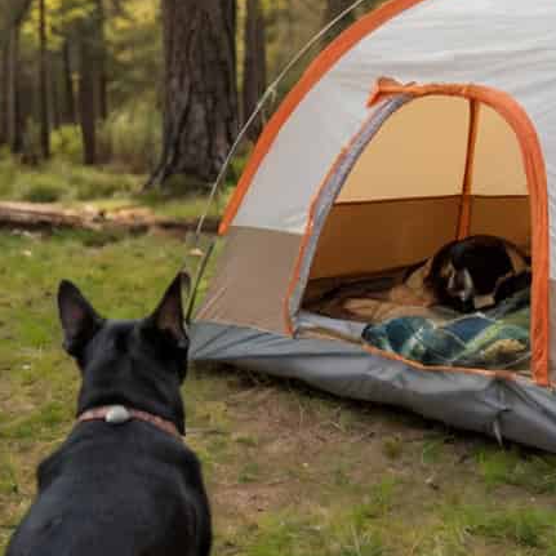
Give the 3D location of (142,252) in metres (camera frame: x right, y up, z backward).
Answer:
(-0.99, 0.19, -8.07)

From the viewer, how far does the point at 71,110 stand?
3433 cm

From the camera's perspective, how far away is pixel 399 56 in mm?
5135

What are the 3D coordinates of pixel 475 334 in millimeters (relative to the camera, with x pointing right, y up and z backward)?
(952, -273, -5148)

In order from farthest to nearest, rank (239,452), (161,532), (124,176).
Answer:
(124,176) → (239,452) → (161,532)

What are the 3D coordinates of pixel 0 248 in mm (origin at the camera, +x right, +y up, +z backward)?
(-2122, 234, -8476)

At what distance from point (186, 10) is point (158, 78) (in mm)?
16384

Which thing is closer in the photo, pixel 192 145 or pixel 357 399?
pixel 357 399

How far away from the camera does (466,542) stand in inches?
144

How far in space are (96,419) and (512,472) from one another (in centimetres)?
195

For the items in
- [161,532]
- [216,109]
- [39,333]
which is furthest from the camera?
[216,109]

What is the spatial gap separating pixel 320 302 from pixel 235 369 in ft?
2.99

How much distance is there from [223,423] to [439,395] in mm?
1005

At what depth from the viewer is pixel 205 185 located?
957 cm

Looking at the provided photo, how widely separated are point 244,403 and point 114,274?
2416 millimetres

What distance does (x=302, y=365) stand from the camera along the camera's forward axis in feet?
17.0

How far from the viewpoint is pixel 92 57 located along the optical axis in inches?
973

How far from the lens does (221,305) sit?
565 cm

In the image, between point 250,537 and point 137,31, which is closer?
point 250,537

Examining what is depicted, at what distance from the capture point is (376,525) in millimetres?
3824

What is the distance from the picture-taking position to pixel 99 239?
8597 mm

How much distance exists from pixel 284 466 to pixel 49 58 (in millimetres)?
25221
